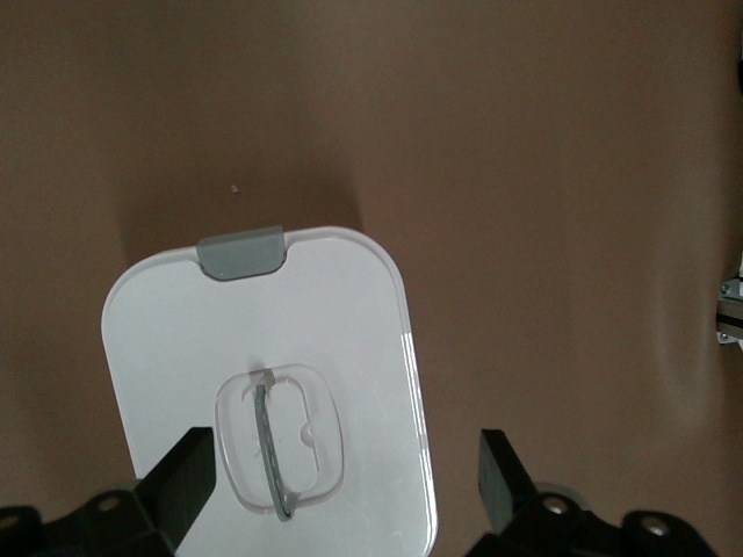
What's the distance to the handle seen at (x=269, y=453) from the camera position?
35.8cm
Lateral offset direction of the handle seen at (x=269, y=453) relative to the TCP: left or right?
left
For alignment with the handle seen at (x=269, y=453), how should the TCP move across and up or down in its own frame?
left: 7.4cm and down: 9.0cm
